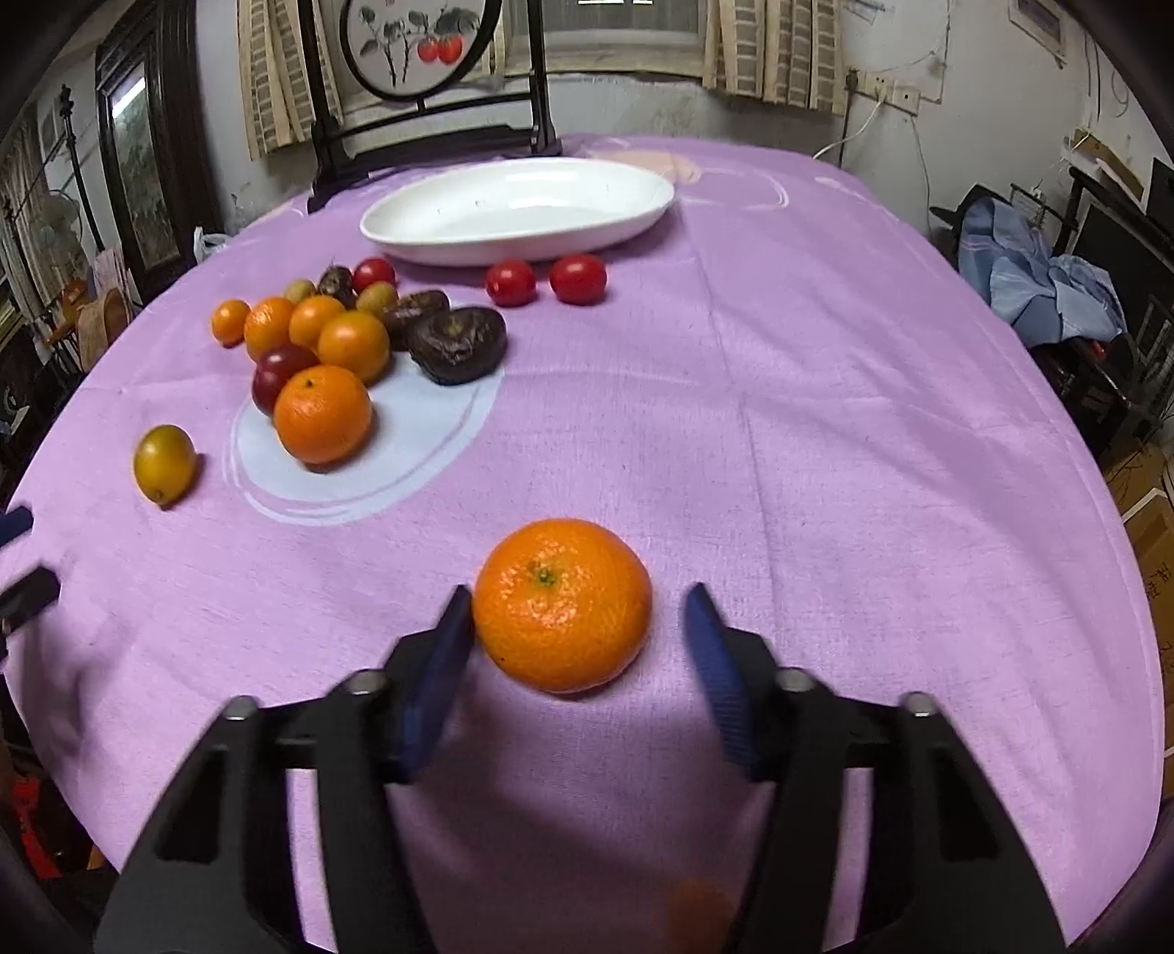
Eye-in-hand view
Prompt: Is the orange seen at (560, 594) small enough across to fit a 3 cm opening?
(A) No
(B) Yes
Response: (A)

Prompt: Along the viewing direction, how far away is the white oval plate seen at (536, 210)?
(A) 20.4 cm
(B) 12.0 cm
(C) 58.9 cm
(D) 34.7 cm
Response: (D)

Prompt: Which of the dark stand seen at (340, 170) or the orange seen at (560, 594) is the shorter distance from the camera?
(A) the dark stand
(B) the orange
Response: (B)

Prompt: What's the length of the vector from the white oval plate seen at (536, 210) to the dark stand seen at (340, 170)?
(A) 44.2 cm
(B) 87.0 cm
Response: (A)

